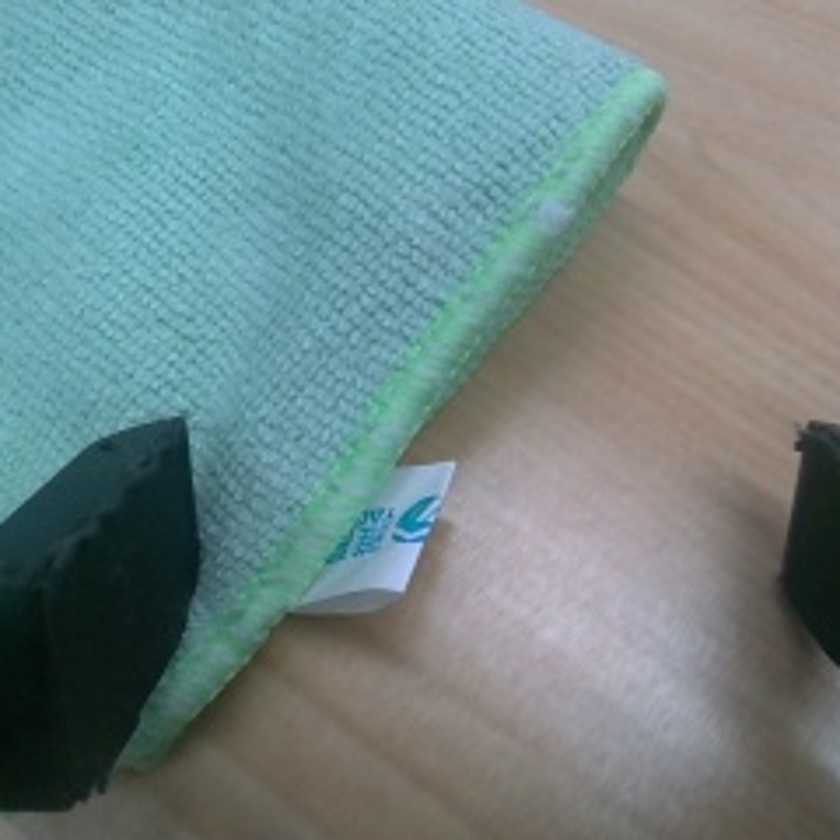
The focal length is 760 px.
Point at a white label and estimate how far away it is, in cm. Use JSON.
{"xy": [390, 537], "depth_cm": 9.0}
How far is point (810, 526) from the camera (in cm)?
8.3
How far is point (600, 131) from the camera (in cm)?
8.9
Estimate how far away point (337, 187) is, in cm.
9.4
